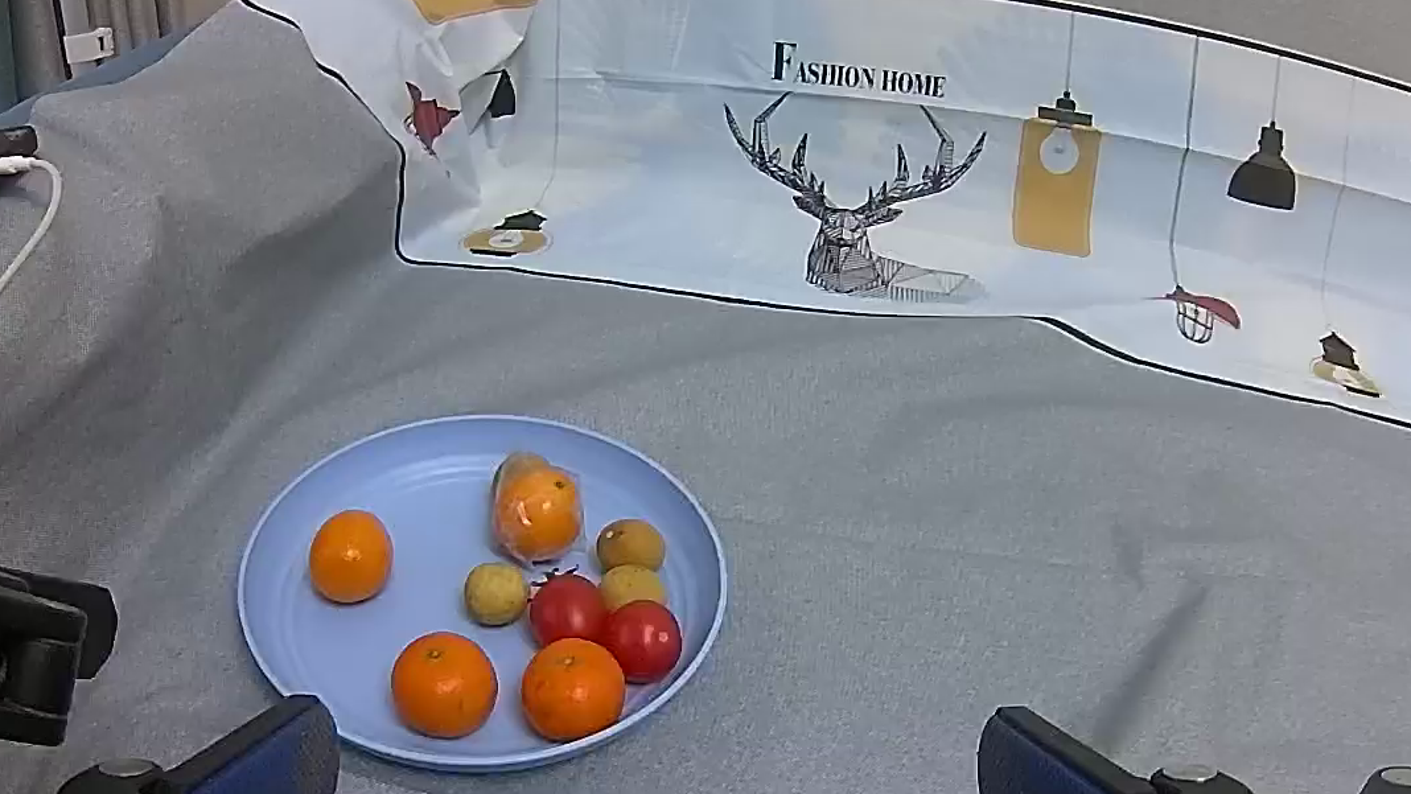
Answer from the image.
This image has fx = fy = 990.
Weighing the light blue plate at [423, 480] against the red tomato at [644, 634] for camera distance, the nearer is the red tomato.
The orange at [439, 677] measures 37 millimeters across.
